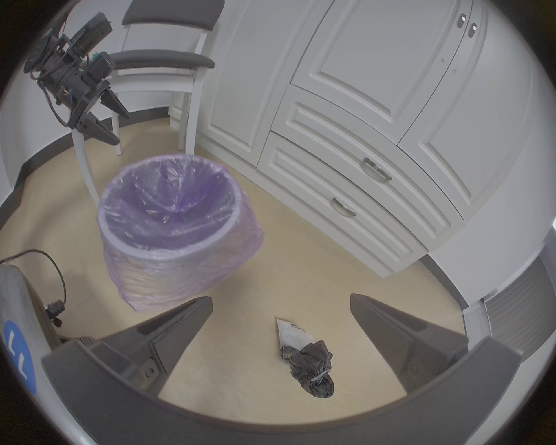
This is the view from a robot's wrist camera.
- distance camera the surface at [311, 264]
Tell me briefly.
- 52.7 centimeters, roughly.
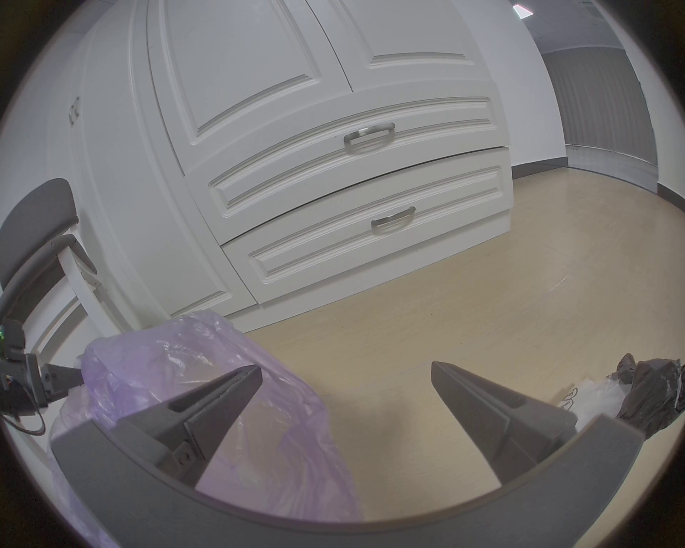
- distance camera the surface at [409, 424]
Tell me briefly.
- 19.9 centimeters, roughly.
